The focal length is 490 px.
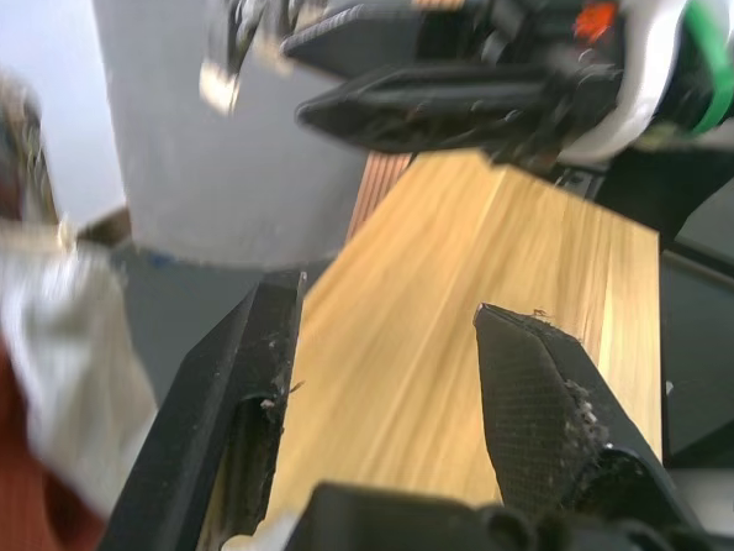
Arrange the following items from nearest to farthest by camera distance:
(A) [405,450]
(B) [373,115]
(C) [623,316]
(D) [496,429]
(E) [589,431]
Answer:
(E) [589,431], (D) [496,429], (B) [373,115], (A) [405,450], (C) [623,316]

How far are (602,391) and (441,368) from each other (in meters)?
0.29

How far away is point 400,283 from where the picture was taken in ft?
1.37

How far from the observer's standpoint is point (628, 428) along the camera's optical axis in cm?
6.5

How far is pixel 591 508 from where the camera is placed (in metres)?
0.06

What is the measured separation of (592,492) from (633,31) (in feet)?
0.44

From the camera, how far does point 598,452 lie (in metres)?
0.06

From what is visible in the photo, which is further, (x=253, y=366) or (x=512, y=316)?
(x=512, y=316)

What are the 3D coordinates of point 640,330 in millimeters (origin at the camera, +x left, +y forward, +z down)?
(-243, 430, 49)

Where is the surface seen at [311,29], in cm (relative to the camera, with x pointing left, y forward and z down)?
(1.8, 15.8, -8.1)

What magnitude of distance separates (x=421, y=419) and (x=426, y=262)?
6.14 inches

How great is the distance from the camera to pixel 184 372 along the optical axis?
0.07m

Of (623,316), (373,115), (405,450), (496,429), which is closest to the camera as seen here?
(496,429)

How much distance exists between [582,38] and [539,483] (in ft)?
0.43

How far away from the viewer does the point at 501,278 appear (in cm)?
43.8

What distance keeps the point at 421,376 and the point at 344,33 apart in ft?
0.81

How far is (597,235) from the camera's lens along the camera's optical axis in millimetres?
503

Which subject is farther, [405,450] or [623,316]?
[623,316]

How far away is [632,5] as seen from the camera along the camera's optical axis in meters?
0.14

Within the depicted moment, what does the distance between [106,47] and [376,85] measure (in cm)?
95.1

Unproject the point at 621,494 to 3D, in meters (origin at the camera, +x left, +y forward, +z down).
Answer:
(-0.033, 0.062, 0.028)

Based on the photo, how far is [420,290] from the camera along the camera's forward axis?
413 millimetres

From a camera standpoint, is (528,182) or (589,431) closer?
(589,431)
